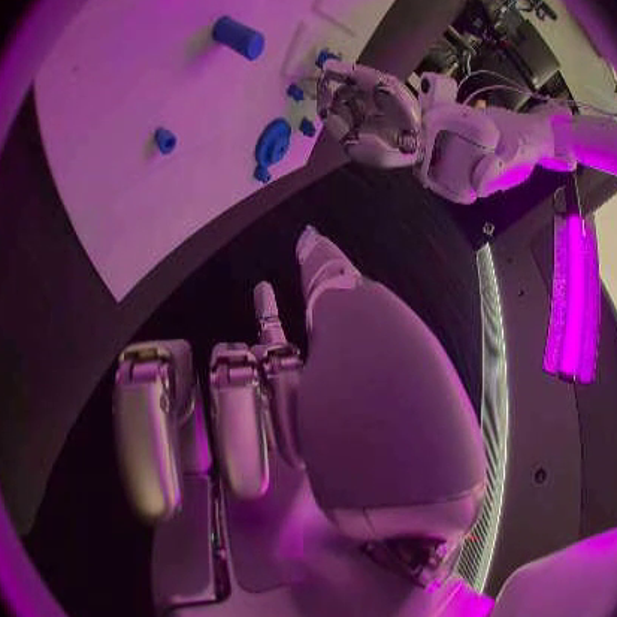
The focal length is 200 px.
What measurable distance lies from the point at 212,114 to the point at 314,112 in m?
0.202

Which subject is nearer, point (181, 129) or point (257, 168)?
point (181, 129)

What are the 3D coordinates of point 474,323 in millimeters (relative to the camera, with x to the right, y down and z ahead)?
(1484, 87, 1429)

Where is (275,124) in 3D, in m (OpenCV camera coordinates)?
(-0.044, -0.188, 0.218)

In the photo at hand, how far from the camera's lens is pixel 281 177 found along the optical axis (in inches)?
14.32

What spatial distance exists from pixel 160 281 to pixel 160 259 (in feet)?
0.169

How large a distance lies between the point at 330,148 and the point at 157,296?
0.462 m

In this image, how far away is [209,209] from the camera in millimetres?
239

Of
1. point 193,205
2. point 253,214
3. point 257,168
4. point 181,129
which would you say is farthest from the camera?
point 253,214

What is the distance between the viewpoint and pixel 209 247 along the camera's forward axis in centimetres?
31.5

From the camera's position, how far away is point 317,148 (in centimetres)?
39.9

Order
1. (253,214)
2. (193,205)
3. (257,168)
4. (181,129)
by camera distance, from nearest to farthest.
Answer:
(181,129) → (193,205) → (257,168) → (253,214)

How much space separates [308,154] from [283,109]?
6.74 inches

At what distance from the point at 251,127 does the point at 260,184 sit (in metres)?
0.113

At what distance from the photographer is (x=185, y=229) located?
0.219 m

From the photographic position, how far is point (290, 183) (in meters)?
0.420

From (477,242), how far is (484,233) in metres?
0.153

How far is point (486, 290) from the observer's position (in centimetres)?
170.6

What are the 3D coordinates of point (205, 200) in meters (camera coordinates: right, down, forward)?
(-0.127, -0.107, 0.219)

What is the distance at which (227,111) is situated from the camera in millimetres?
150

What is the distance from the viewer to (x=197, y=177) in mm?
179

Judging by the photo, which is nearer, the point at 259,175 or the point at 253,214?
the point at 259,175
